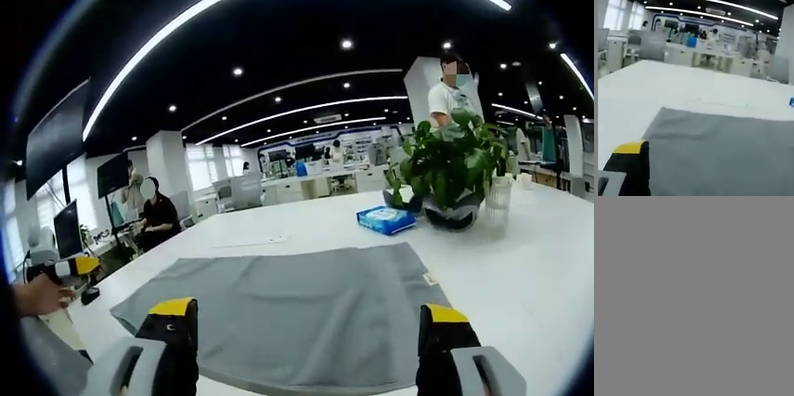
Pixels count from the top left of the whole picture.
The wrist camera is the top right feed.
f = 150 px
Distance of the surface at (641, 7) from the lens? 5.629m
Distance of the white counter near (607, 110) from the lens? 0.379m
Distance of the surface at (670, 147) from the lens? 0.300m
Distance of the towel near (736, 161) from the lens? 0.279m
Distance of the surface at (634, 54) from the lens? 2.185m
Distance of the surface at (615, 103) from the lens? 0.424m
